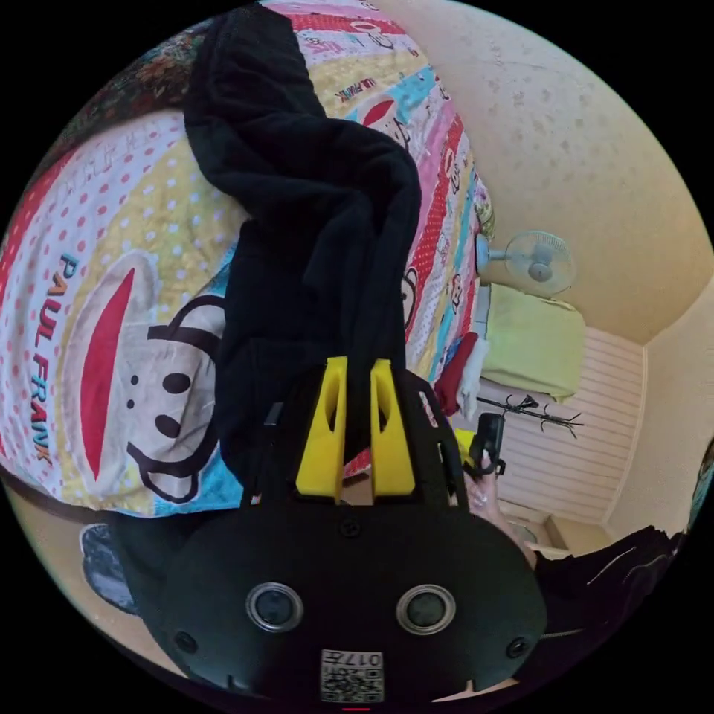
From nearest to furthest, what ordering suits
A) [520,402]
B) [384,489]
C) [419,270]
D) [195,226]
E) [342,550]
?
[342,550], [384,489], [195,226], [419,270], [520,402]

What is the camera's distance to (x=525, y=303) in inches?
72.85

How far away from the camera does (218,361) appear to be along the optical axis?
17.5 centimetres

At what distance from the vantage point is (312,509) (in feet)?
0.165

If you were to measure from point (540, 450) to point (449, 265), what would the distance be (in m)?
2.569

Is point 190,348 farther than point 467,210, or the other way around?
point 467,210

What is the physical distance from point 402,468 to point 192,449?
0.704ft

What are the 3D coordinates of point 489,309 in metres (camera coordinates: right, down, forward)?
(1.432, -0.612, 2.022)

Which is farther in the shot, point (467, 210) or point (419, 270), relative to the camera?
point (467, 210)

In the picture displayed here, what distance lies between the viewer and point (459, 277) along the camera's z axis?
33.51 inches

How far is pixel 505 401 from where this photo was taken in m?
1.989

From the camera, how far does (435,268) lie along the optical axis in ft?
1.941

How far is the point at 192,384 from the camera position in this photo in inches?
6.28

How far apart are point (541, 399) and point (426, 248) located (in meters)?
2.287

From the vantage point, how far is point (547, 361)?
1.679 m

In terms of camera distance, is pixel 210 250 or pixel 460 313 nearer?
pixel 210 250

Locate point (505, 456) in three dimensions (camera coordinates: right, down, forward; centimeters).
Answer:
(175.4, 110.2, 202.5)

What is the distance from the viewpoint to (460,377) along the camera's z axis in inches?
35.23

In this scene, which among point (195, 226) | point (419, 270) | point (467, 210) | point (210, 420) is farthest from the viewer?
point (467, 210)

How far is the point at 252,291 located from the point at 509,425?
2777mm

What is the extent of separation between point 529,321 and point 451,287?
5.910ft

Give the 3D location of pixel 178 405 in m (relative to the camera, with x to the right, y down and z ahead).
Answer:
(-0.166, 0.038, 0.148)

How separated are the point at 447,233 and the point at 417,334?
1.363 feet
